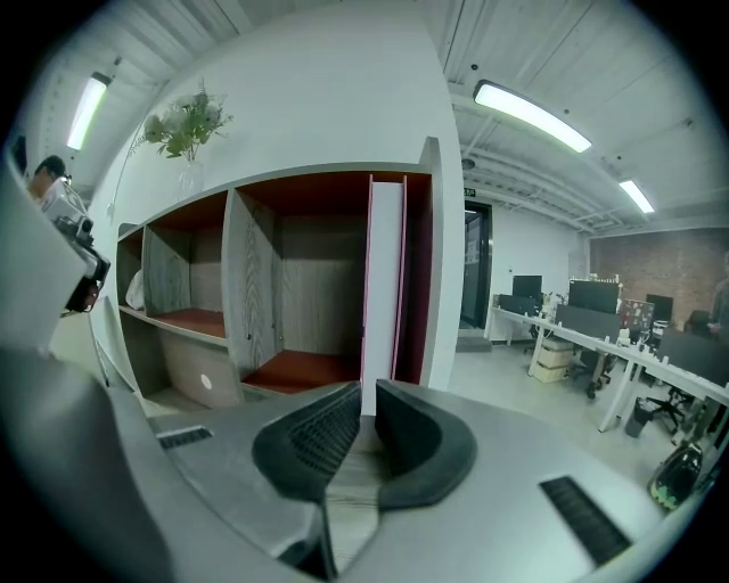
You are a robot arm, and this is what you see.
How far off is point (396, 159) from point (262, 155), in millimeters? 292
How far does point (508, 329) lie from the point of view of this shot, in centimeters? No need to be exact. 243
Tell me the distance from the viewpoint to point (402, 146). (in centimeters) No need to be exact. 27
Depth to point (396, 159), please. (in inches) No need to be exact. 11
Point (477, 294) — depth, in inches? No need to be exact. 107
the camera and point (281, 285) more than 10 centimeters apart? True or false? true
